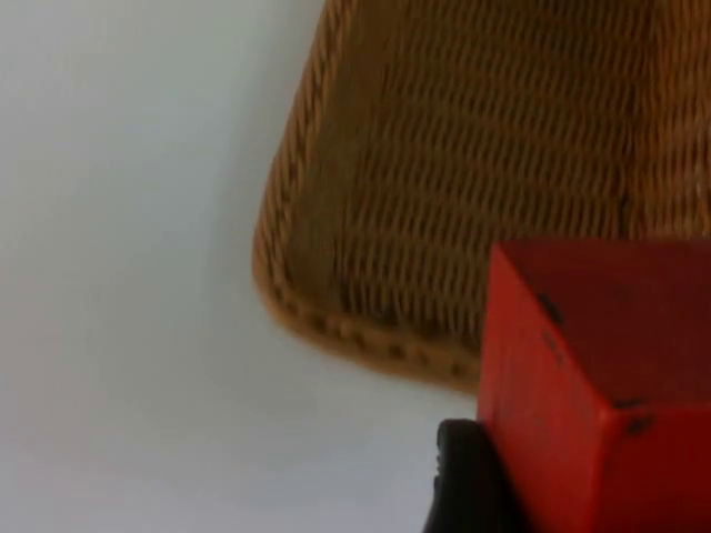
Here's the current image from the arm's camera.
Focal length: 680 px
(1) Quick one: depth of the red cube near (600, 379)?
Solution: approximately 0.07 meters
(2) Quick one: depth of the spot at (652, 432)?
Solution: approximately 0.07 meters
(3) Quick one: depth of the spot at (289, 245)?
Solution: approximately 0.27 meters
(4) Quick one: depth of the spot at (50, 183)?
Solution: approximately 0.33 meters
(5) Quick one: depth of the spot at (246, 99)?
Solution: approximately 0.35 meters
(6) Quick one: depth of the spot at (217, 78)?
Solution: approximately 0.35 meters
